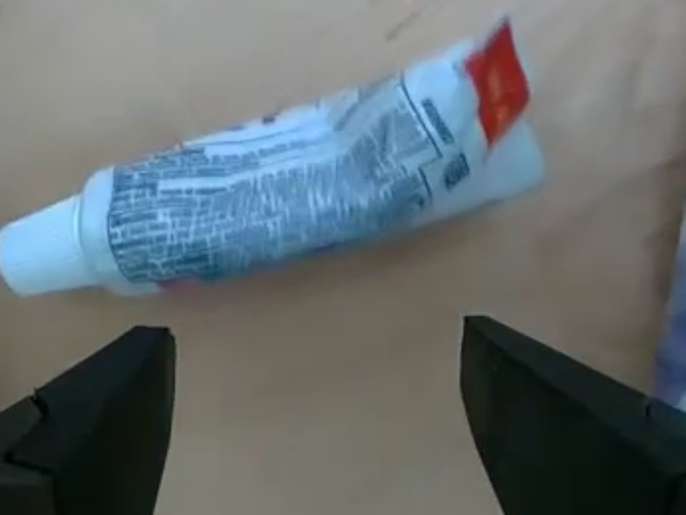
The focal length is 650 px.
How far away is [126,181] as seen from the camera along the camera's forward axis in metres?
0.119

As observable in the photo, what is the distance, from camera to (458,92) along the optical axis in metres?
0.109

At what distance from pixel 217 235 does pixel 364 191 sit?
28mm

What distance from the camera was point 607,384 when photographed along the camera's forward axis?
8.5 centimetres

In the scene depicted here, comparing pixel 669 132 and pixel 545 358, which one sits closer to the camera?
pixel 545 358

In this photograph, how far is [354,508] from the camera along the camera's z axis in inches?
5.48

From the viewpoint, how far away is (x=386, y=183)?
111 mm

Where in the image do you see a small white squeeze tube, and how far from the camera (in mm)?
(271, 177), 114 mm

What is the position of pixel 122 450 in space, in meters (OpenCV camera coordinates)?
(-0.026, 0.023, 0.075)

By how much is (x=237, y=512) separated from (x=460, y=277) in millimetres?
71

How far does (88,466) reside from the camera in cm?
6.5

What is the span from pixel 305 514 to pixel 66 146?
98 millimetres

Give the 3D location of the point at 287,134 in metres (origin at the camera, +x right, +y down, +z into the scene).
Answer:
(-0.010, -0.023, 0.116)

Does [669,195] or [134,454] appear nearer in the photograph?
[134,454]

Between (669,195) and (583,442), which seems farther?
(669,195)

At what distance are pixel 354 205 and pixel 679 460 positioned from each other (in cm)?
6.1

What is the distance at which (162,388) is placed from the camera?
0.302 ft

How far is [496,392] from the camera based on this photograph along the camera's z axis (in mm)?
96
